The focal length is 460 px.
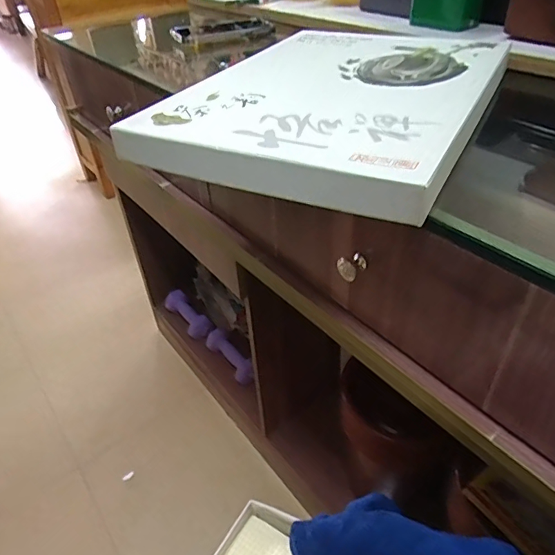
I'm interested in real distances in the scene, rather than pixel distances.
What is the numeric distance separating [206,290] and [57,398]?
19.83 inches

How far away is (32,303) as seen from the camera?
1628mm

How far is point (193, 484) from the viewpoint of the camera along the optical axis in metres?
1.08

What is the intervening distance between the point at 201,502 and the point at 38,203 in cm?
169.7

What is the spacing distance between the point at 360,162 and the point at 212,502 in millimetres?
957

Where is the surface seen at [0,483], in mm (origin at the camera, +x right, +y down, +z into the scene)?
(-659, 490, 1088)

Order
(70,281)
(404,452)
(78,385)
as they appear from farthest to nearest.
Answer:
1. (70,281)
2. (78,385)
3. (404,452)

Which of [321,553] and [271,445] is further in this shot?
[271,445]

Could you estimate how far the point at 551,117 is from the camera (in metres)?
0.55

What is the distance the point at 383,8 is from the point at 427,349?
0.58 meters

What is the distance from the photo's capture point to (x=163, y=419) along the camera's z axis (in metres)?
1.20

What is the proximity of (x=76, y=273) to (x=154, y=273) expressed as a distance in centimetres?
57.1

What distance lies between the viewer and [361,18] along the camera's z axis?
73.7cm

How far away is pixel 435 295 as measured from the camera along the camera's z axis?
363 mm

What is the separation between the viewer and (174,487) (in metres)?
1.07

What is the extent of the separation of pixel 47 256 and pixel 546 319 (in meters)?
1.89

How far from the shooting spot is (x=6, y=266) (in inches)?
70.29

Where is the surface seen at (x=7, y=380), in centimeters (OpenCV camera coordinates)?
(-78.5, 29.8, 133.2)

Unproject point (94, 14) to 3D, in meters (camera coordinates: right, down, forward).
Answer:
(-0.697, -1.006, 1.748)

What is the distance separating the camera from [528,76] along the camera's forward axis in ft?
1.73

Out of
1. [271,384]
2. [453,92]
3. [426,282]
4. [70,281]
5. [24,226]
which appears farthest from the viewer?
[24,226]

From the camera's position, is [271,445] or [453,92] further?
[271,445]

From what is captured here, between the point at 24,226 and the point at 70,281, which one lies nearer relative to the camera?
the point at 70,281
